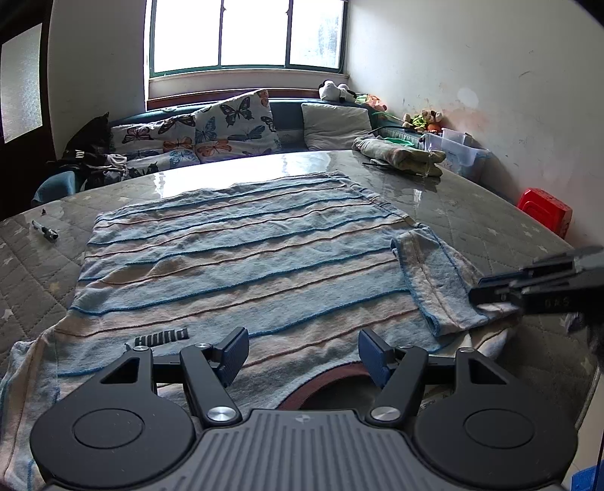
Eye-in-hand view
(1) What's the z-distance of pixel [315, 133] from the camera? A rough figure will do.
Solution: 78 inches
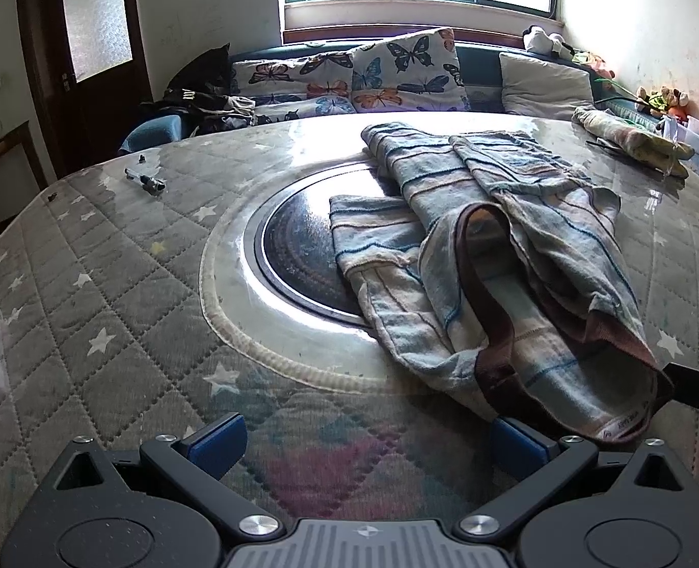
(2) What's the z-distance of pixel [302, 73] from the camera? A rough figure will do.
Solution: 65 inches
